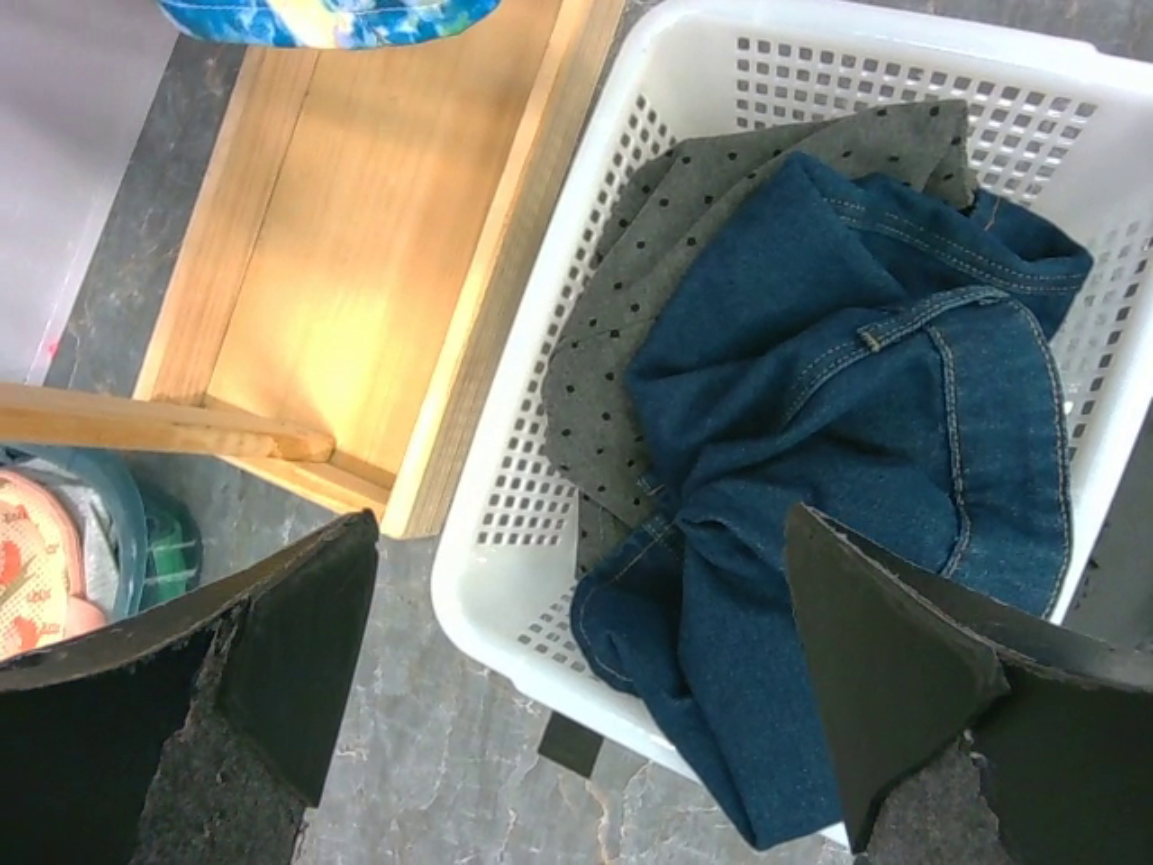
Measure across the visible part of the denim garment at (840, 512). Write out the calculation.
Real span ≈ 17.1 cm
Edges: (653, 468), (1063, 565)
Span in the image = √((1063 - 653)² + (565 - 468)²) = 421 px
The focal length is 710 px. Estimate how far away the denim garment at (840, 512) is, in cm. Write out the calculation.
Distance from the camera = focal length × real span / span in the image = 710 × 17.1 / 421 = 28.8 cm
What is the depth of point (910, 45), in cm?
30.9
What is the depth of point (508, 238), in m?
0.426
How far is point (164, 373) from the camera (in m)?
0.497
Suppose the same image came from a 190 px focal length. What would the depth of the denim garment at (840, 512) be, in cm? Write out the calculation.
Distance from the camera = focal length × real span / span in the image = 190 × 17.1 / 421 = 7.7 cm
